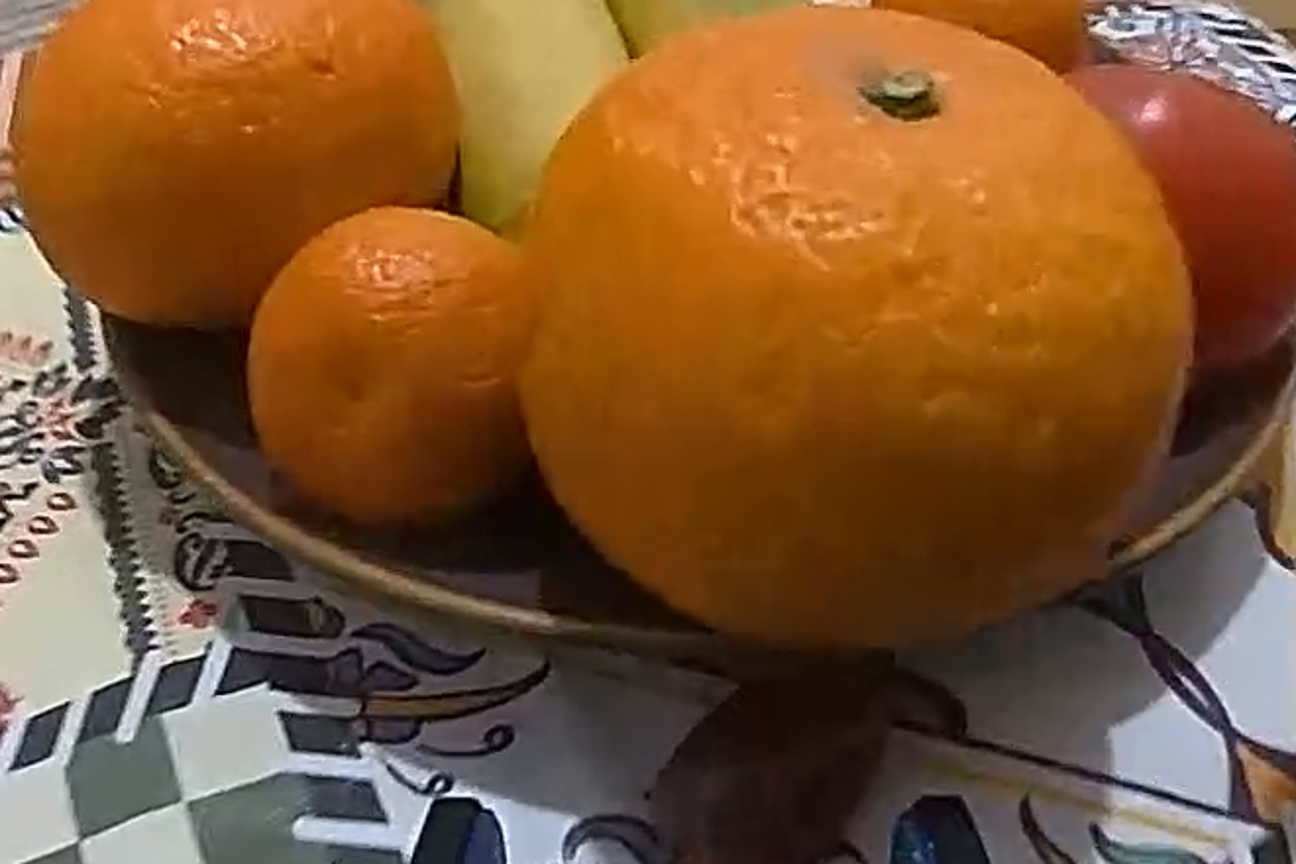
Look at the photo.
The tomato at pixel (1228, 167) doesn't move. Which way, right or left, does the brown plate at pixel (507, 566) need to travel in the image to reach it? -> right
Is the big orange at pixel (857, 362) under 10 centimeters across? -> yes
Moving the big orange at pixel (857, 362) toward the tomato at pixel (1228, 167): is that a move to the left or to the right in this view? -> right
